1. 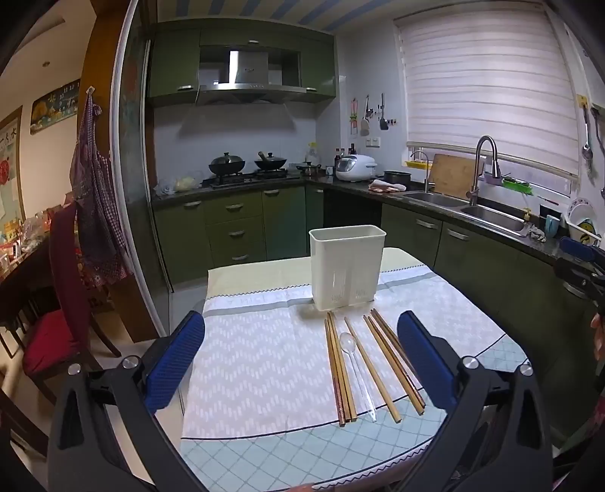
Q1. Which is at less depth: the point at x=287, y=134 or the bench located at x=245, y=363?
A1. The bench located at x=245, y=363 is closest.

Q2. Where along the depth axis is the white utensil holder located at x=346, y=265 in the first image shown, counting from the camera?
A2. Its depth is about 0.438 m.

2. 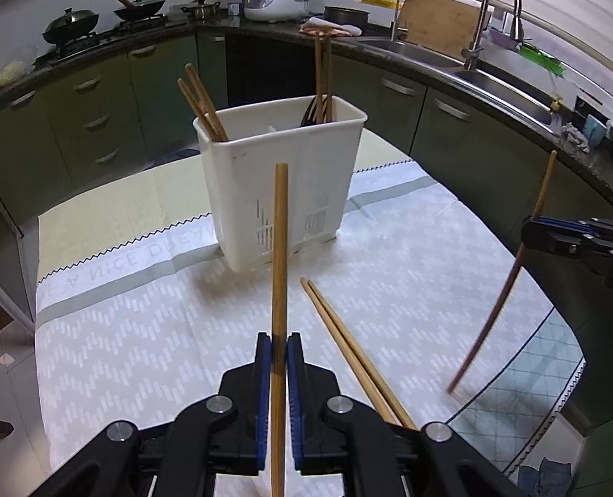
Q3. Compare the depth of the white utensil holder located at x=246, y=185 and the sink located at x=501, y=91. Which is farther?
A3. Looks like the sink.

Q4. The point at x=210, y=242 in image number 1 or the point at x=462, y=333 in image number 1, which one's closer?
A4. The point at x=462, y=333 in image number 1 is in front.

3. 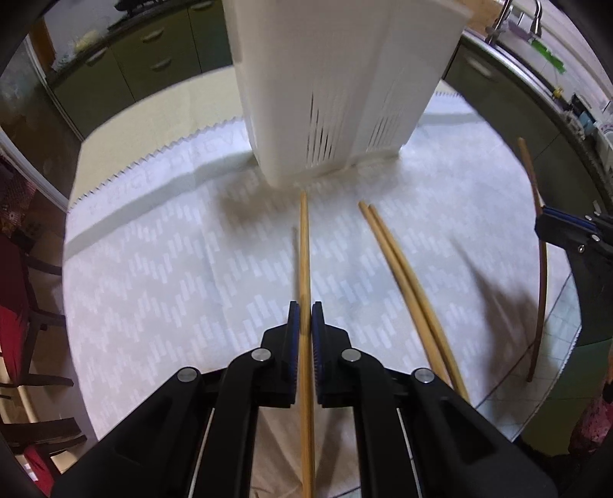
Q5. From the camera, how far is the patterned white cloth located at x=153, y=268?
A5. It's about 0.157 m away.

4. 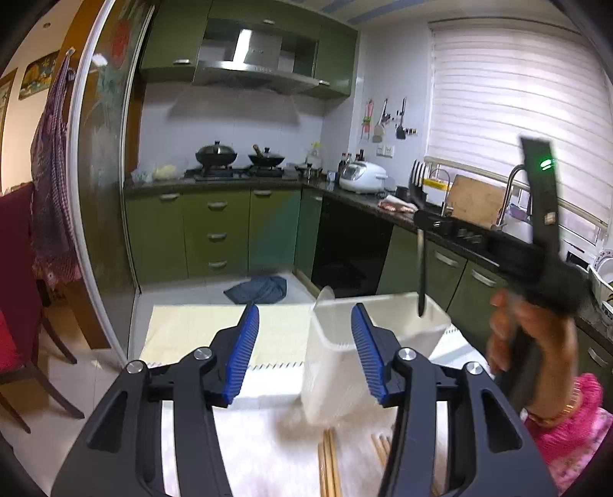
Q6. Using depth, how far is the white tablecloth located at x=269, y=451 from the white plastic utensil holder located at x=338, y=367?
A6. Around 0.151 m, point to point.

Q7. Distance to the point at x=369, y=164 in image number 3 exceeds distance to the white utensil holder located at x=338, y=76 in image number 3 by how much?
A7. That's about 0.099 m.

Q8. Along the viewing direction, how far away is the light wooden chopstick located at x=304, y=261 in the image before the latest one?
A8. That's 0.140 m.

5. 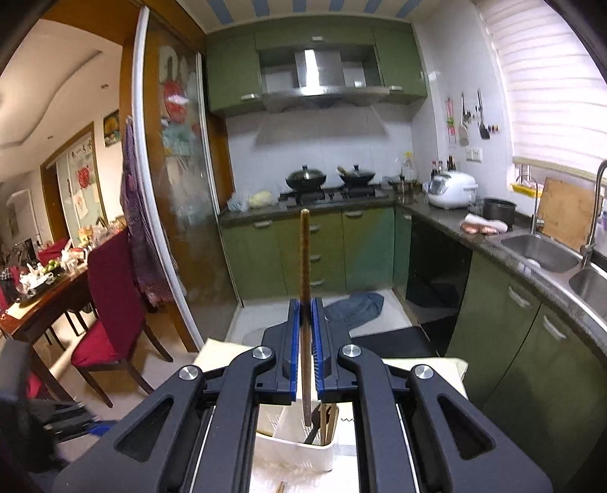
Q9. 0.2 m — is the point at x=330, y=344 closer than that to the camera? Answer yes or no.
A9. yes

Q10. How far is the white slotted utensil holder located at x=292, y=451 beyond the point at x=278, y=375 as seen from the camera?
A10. It's 0.112 m farther away.

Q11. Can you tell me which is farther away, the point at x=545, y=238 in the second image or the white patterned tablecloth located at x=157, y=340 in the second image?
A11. The white patterned tablecloth located at x=157, y=340 in the second image is further.

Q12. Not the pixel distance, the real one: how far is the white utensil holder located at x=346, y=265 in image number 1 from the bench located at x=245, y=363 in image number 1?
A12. Best guess: 0.255 m.

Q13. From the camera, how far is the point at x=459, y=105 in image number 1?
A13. About 1.111 m.

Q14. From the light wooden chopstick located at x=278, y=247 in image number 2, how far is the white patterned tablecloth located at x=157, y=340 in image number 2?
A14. Somewhere around 0.206 m.

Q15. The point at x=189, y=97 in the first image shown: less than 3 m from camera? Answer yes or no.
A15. yes

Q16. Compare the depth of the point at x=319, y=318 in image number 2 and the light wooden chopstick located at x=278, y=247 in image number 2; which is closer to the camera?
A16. The nearer one is the light wooden chopstick located at x=278, y=247 in image number 2.

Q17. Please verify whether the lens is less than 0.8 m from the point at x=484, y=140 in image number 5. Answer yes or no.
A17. no

